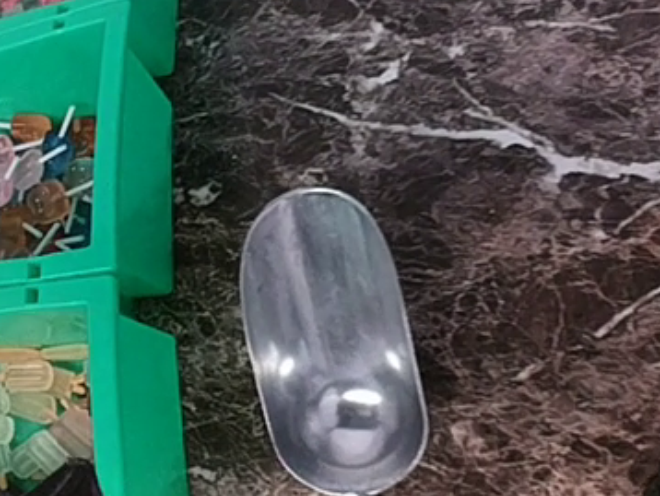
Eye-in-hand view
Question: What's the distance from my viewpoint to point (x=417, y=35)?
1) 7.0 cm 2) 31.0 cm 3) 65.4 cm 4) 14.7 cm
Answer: 2

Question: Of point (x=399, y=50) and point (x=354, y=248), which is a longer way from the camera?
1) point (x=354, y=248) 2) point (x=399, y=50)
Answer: 2

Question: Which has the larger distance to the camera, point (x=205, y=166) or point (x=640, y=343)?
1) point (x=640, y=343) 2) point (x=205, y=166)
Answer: 2

